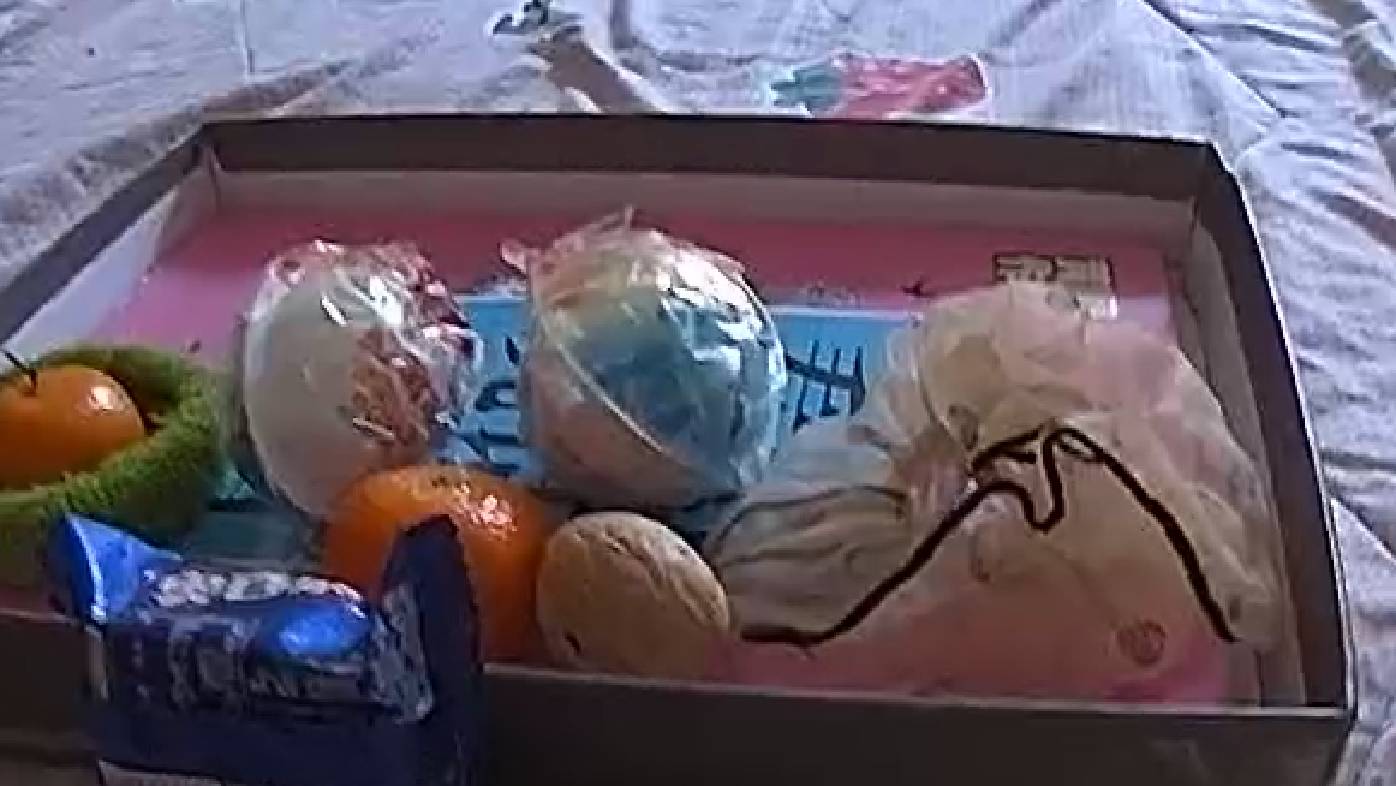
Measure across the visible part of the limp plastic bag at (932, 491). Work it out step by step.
Actual size ≈ 9.3 cm
Edges: (753, 491), (1265, 491)
Size in pixels = 1265 - 753 = 512 px
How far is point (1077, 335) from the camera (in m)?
0.268
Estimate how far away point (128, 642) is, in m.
0.185
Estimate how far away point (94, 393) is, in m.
0.293
